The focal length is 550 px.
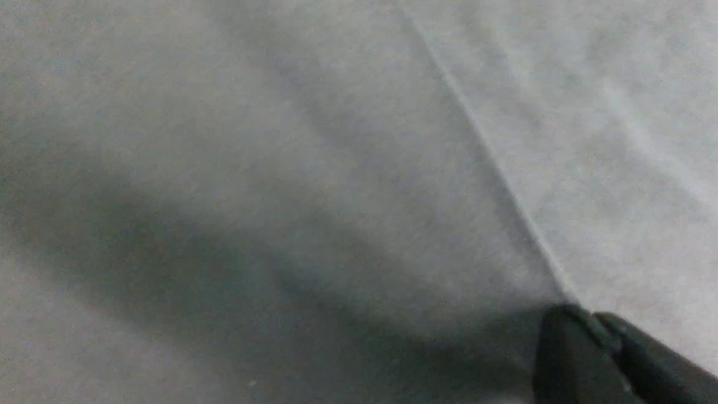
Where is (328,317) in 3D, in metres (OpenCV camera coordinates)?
(-0.007, 0.027, 0.129)

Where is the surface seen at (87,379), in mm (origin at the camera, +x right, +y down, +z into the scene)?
(-59, 39, 121)

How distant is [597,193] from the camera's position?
0.139m

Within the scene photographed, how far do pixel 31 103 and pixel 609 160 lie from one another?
5.20 inches

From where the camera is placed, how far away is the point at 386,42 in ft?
0.415

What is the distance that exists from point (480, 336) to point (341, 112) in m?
0.064

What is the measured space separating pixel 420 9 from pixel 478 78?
0.068 feet

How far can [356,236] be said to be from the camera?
0.129m

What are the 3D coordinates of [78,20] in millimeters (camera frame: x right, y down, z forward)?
(-57, -37, 115)

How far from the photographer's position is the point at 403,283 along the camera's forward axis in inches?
5.18

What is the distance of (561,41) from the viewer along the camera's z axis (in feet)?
0.438

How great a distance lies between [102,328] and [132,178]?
33 mm

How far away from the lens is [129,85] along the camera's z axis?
0.387 feet

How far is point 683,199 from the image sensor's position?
143 mm

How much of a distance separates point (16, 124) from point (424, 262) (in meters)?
0.092

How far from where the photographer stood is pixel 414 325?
13.3cm

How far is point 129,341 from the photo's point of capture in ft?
0.401

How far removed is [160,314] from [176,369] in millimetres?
13
